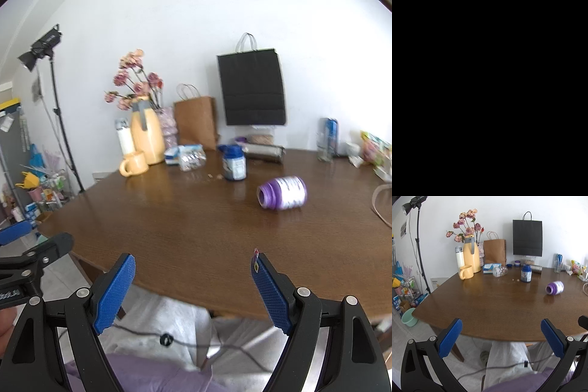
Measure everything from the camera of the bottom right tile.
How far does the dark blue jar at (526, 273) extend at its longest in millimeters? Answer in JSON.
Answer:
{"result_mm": 103}
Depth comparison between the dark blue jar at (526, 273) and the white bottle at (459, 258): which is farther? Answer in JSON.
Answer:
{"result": "white bottle"}
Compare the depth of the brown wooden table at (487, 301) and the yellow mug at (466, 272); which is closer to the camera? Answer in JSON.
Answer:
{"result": "brown wooden table"}
